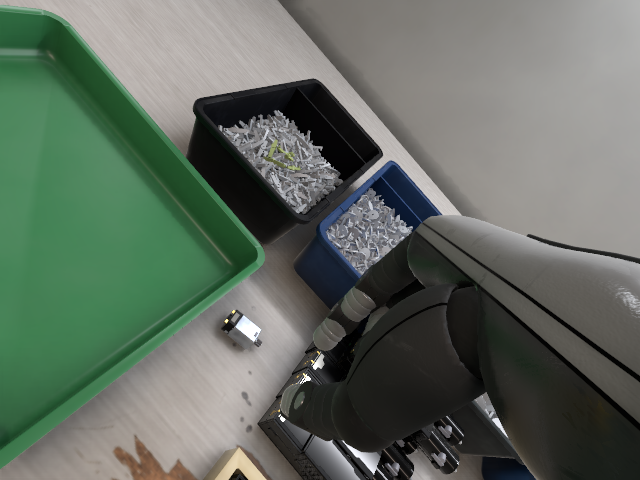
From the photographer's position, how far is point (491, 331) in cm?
6.7

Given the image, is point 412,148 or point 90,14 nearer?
point 90,14

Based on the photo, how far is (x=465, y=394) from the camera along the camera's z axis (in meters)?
0.079

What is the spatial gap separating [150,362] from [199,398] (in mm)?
40

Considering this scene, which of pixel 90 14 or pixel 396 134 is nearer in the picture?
pixel 90 14

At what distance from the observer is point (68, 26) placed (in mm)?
271

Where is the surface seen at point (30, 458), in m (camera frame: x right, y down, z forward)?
(-0.141, 0.106, 0.162)

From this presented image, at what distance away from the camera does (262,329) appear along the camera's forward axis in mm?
275

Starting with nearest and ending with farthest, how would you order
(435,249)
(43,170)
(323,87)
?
(435,249), (43,170), (323,87)

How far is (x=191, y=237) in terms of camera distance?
276 millimetres

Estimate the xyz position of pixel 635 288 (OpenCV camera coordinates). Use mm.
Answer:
(51, 8, 54)

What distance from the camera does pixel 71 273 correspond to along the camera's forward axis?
21.0 cm

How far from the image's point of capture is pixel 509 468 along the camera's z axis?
317mm

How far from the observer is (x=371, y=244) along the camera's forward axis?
35.0 centimetres

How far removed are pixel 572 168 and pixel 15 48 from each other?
30.97 inches

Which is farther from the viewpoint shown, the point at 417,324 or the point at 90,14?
the point at 90,14

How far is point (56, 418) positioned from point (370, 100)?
0.738 meters

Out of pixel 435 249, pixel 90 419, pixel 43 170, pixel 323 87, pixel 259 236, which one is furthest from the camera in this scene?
pixel 323 87

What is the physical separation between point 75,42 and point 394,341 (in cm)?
34.1

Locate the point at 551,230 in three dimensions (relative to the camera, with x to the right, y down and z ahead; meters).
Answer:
(0.466, -0.019, 0.670)

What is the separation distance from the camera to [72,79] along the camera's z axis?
283 mm

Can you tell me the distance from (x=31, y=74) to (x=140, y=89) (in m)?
0.086

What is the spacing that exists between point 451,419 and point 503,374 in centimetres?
26.6
